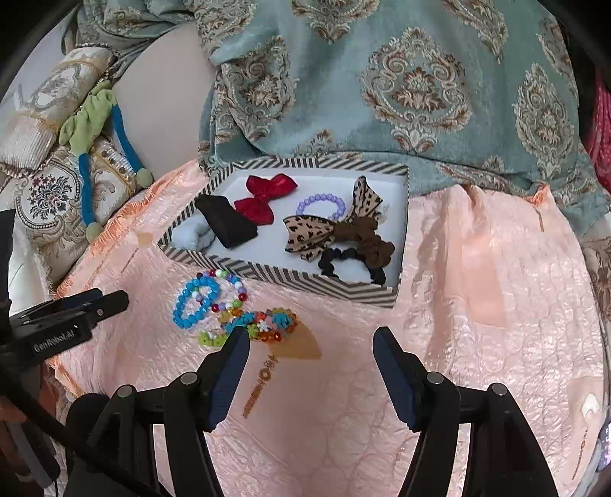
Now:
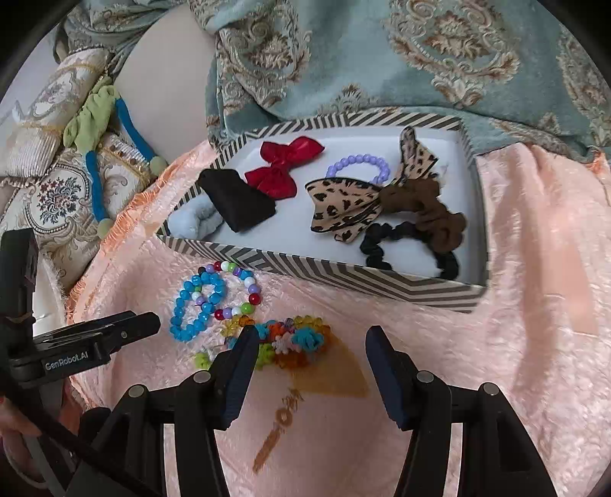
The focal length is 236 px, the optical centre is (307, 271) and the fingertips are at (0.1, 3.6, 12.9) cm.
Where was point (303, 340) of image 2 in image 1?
[279, 320]
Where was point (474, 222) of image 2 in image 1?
[399, 248]
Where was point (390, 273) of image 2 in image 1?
[336, 280]
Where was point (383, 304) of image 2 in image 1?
[332, 302]
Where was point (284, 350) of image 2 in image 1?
[265, 328]
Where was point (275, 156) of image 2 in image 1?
[258, 189]
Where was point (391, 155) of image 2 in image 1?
[348, 195]
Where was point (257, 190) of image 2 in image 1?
[243, 216]
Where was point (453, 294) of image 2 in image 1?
[376, 293]
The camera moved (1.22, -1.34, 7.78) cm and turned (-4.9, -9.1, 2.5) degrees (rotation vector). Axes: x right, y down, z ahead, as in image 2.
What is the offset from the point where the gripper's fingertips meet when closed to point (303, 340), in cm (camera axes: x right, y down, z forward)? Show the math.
In image 1: (279, 320)
Lens distortion: small
Without the rotation = (279, 320) rotated by (4.9, 9.1, -2.5) degrees = (318, 299)
Shift in y = 299 - 340 = -41 px
Pixels from centre = 299 - 271 = 28 px
Depth = (focal length × move down - pixels from centre × move ahead) / shift = (236 × (-1.34) - 28 × 7.78) / (-41) = (-316.24 - 217.84) / (-41) = -534.08 / (-41) = 13.0 cm
Right of the camera = (x - centre x) × depth / focal length = (303 - 307) × 13.0 / 236 = -0.2 cm
Down from the camera = (y - centre y) × depth / focal length = (340 - 271) × 13.0 / 236 = 3.8 cm
Offset = (right, down, depth) - fingertips = (-0.2, 3.8, 13.0) - (0.1, 3.6, 12.9) = (-0.3, 0.2, 0.1) cm
Would closing now pinch that exact spot? yes
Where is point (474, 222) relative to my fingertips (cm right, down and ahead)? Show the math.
In image 1: (399, 248)
Lens distortion: too large to triangulate
Estimated depth ≈ 13.5 cm
Right of the camera ≈ 12.0 cm
Down from the camera ≈ -3.5 cm
Offset = (right, down, depth) - fingertips = (12.0, -3.5, 13.5) - (0.1, 3.6, 12.9) = (11.9, -7.1, 0.6) cm
Would closing now pinch that exact spot? no
